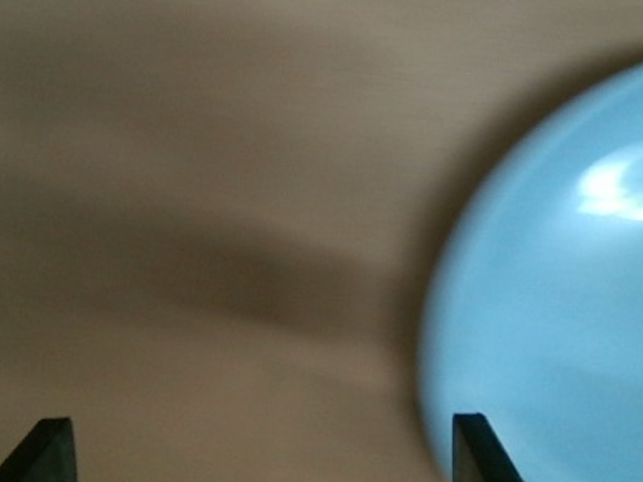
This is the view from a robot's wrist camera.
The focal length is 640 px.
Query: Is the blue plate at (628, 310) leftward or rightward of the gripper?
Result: Right
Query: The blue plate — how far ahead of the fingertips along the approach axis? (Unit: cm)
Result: 5.8 centimeters
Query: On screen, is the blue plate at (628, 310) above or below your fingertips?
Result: Above
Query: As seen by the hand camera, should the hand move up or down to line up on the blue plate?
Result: Up
